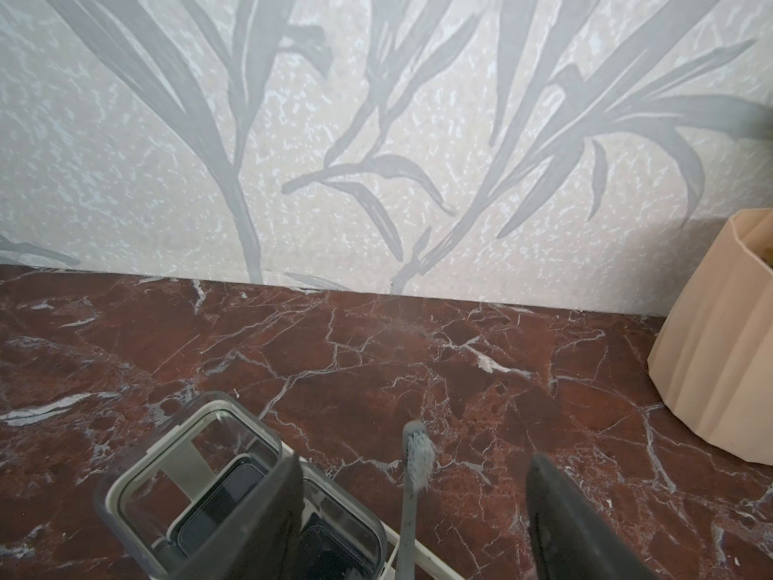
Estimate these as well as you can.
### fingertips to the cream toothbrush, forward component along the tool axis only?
3.1 centimeters

